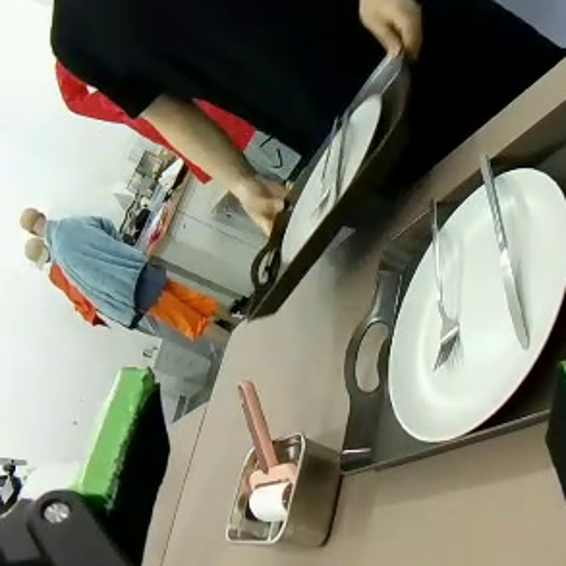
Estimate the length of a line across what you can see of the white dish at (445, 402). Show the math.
True span ≈ 25.3 cm
Edges: (423, 438), (538, 170)
Span in the image = √((538 − 423)² + (438 − 170)²) = 292 px
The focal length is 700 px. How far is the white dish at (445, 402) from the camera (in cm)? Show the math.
Depth = focal length × true span ÷ span in the image = 700 × 25.3 ÷ 292 = 60.7 cm
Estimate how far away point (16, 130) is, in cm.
496.6
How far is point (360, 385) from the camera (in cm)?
77.6
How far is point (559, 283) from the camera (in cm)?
51.5
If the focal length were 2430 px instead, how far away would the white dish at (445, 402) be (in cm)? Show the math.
Depth = focal length × true span ÷ span in the image = 2430 × 25.3 ÷ 292 = 210.5 cm
